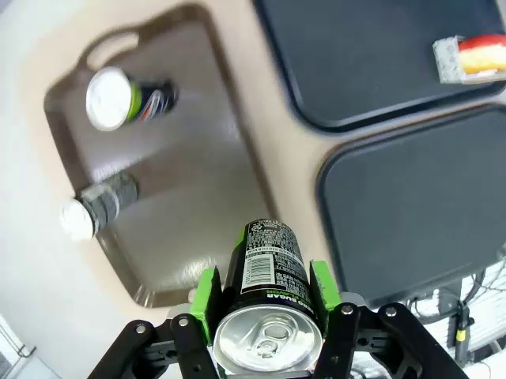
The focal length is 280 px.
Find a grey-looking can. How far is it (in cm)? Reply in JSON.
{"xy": [267, 333], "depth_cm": 10.4}
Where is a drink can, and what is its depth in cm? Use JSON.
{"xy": [118, 99], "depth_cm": 22.0}
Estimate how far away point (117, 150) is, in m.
0.362
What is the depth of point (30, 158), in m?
0.385
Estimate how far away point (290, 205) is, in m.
0.373
